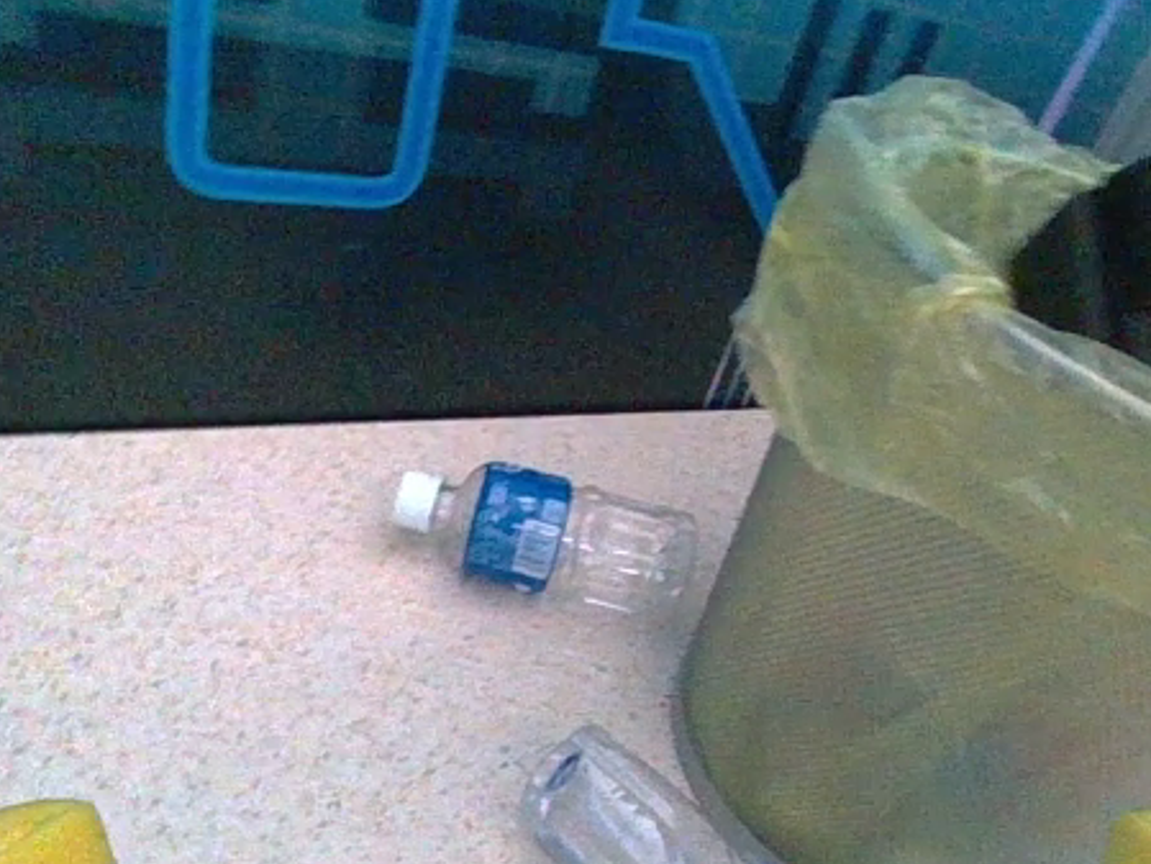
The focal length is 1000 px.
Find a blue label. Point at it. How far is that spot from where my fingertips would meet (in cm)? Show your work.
Where the fingertips would meet: pixel (600, 857), depth: about 9.3 cm
Blue label: pixel (516, 531), depth: about 51.2 cm
Forward = object depth - fingertip depth = 51.2 - 9.3 = 41.9 cm
Right of the fingertips: about -3.7 cm
Down from the fingertips: about -1.3 cm
Straight-line distance = sqrt(forward^2 + right^2 + down^2) = sqrt(41.9^2 + (-3.7)^2 + (-1.3)^2) = 42.1 cm
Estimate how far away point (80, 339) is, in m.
0.523
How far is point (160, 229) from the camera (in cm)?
50.5
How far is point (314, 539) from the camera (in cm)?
53.8
